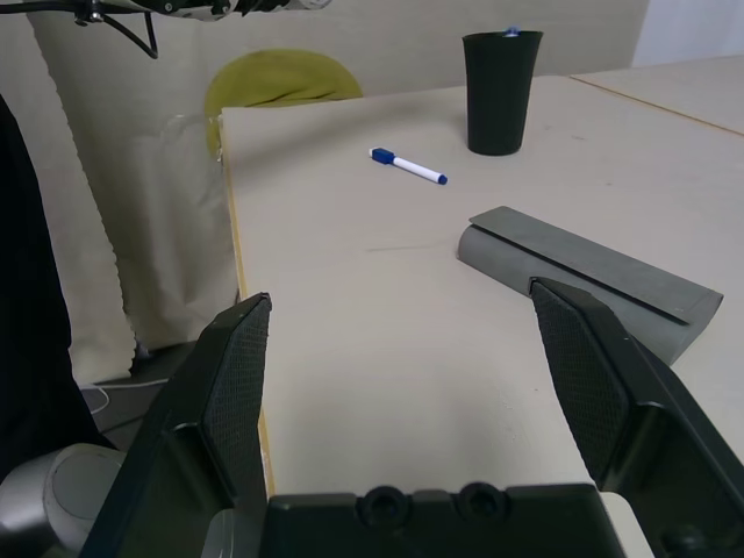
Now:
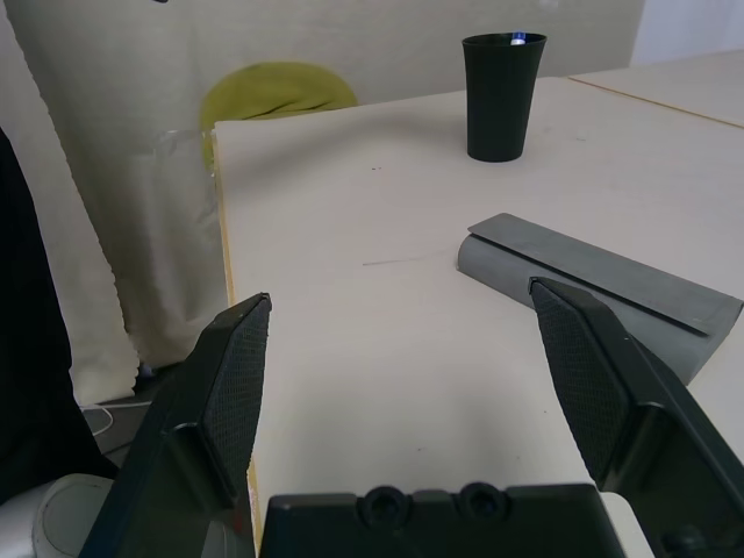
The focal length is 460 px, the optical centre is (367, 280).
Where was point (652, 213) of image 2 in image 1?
[644, 211]
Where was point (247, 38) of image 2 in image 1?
[253, 25]
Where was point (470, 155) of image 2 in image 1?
[470, 148]
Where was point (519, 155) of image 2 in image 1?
[517, 149]
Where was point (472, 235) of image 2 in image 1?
[473, 225]
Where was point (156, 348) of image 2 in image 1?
[153, 329]
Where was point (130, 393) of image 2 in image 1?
[127, 374]
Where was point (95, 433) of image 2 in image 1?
[93, 411]
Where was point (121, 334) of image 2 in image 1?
[120, 315]
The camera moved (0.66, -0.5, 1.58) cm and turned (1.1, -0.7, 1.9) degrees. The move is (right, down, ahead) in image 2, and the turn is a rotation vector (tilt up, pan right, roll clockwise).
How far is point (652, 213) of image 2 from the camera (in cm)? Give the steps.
Same point in image 1: (644, 211)
Lens distortion: small
Without the rotation = (644, 211) rotated by (-1.1, 0.7, -1.9) degrees = (649, 210)
Disparity in x = 649 - 652 = -3 px, too small to triangulate
Depth by eye ≈ 38.9 cm
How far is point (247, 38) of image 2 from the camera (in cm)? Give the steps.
Same point in image 1: (253, 25)
Lens distortion: small
Without the rotation = (253, 25) rotated by (-1.1, 0.7, -1.9) degrees = (252, 41)
Disparity in x = 252 - 247 = 5 px, too small to triangulate
Depth by eye ≈ 91.0 cm
